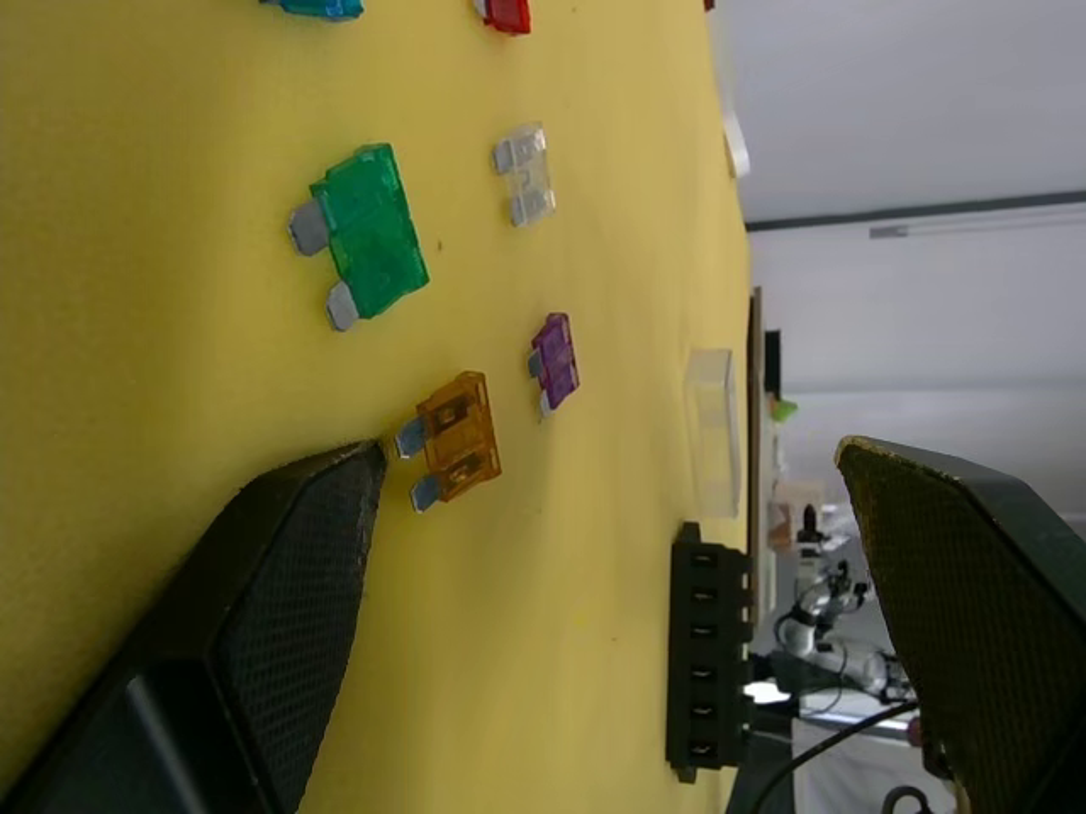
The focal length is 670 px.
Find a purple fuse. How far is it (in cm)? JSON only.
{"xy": [552, 363], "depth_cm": 14.9}
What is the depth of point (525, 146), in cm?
13.6
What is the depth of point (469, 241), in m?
0.119
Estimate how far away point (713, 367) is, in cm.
33.4
